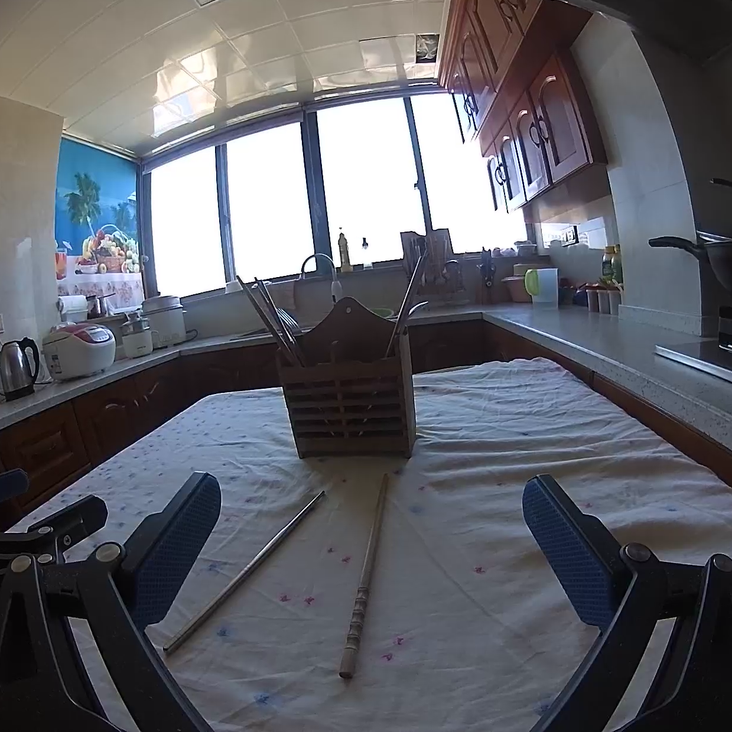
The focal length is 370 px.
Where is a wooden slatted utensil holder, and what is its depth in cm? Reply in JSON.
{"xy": [353, 401], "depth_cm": 40.7}
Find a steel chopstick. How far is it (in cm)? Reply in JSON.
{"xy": [243, 572], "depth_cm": 23.0}
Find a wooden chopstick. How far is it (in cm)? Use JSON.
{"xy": [364, 579], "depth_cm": 22.2}
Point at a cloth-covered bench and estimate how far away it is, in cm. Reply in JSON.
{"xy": [568, 436], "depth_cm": 37.4}
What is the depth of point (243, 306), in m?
2.13
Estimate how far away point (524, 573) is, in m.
0.20
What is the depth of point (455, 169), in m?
2.00
